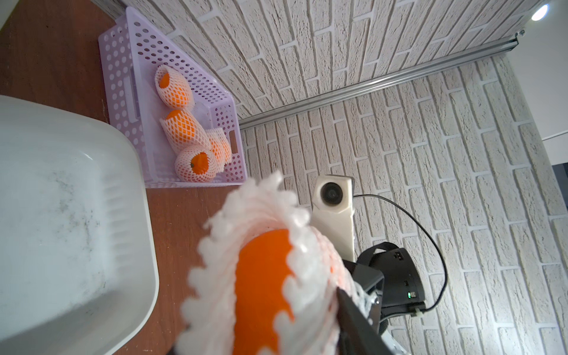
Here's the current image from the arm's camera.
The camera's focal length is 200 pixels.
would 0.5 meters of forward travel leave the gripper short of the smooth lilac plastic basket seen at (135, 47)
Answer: No.
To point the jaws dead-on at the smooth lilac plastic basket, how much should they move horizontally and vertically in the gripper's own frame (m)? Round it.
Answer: Left 0.21 meters, up 0.12 meters.
